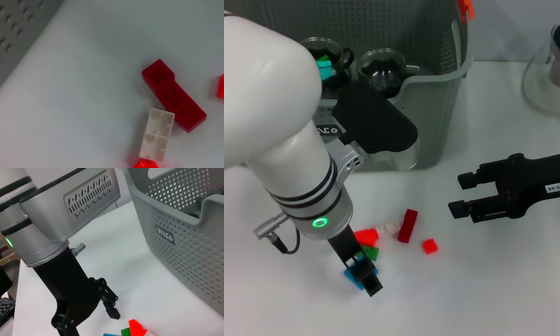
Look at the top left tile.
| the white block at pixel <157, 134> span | 3 centimetres. |
